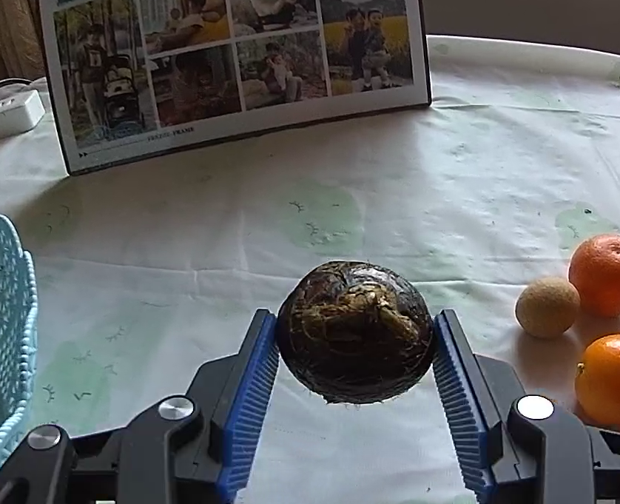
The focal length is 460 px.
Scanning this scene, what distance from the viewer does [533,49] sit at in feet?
1.223

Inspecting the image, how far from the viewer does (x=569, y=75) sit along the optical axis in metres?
0.365

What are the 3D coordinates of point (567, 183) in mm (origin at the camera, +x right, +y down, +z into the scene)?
(162, -41, 253)

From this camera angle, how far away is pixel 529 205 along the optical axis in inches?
9.47

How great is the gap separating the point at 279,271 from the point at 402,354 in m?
0.125

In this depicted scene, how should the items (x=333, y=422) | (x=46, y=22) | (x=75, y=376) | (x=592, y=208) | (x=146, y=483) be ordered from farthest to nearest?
(x=46, y=22), (x=592, y=208), (x=75, y=376), (x=333, y=422), (x=146, y=483)

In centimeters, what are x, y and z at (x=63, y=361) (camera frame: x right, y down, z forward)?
(-11.9, 5.4, 19.2)

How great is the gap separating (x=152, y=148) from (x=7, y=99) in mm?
248

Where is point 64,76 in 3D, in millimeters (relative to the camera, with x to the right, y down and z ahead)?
(-184, -123, 283)

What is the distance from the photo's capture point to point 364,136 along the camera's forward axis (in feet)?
1.020

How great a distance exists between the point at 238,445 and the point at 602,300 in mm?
167

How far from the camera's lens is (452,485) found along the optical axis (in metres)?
0.139

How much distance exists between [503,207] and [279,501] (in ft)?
0.633

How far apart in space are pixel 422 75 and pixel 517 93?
9.1 centimetres

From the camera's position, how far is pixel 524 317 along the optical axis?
0.572 feet

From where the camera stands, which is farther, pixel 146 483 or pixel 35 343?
pixel 35 343

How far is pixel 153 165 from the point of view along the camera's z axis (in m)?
0.312

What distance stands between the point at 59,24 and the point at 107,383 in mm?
254

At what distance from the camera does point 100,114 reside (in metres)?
0.299

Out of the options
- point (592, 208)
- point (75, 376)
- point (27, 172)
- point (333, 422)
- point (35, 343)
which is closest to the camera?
point (35, 343)

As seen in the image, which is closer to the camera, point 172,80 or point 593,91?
point 172,80

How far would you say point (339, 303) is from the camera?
110mm

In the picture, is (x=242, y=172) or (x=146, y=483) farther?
(x=242, y=172)
